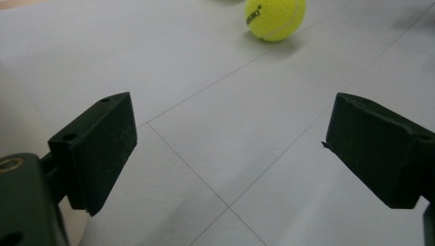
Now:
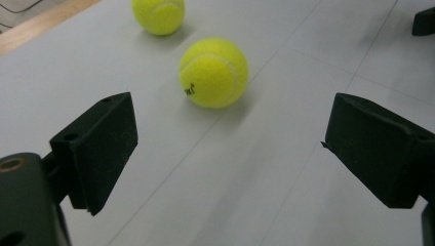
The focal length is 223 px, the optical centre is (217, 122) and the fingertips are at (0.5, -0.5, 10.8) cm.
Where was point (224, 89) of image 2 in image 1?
[286, 13]
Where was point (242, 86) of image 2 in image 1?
[299, 18]
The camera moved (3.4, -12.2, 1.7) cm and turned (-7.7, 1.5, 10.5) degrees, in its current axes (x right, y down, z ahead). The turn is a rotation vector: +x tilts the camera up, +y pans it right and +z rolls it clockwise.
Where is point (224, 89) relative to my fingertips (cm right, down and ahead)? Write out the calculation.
Same point in image 1: (286, 13)
Lens distortion: small
Without the rotation = (286, 13) rotated by (7.7, -1.5, -10.5) degrees = (260, -37)
Parallax in y = -37 − 89 = -126 px
Pixels from centre = -37 − 122 = -159 px
Depth = (focal length × move down − pixels from centre × move ahead) / parallax = (223 × (-12.2) − (-159) × 1.7) / (-126) = (-2720.6 − (-270.3)) / (-126) = -2450.3 / (-126) = 19.4 cm
Right of the camera = (x − centre x) × depth / focal length = (224 − 217) × 19.4 / 223 = 0.6 cm
Down from the camera = (y − centre y) × depth / focal length = (89 − 122) × 19.4 / 223 = -2.9 cm
Offset = (right, down, depth) − fingertips = (0.6, -2.9, 19.4) − (0.5, -0.5, 10.8) = (0.1, -2.4, 8.6) cm
Would closing now pinch that exact spot? no
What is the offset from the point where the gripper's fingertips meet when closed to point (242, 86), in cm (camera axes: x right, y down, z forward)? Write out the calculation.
Same point in image 1: (299, 18)
Lens distortion: small
Without the rotation = (299, 18) rotated by (7.7, -1.5, -10.5) degrees = (274, -34)
Parallax in y = -34 − 86 = -120 px
Pixels from centre = -34 − 122 = -156 px
Depth = (focal length × move down − pixels from centre × move ahead) / parallax = (223 × (-12.2) − (-156) × 1.7) / (-120) = (-2720.6 − (-265.2)) / (-120) = -2455.4 / (-120) = 20.5 cm
Right of the camera = (x − centre x) × depth / focal length = (242 − 217) × 20.5 / 223 = 2.3 cm
Down from the camera = (y − centre y) × depth / focal length = (86 − 122) × 20.5 / 223 = -3.3 cm
Offset = (right, down, depth) − fingertips = (2.3, -3.3, 20.5) − (0.5, -0.5, 10.8) = (1.8, -2.8, 9.7) cm
Would closing now pinch that exact spot? no
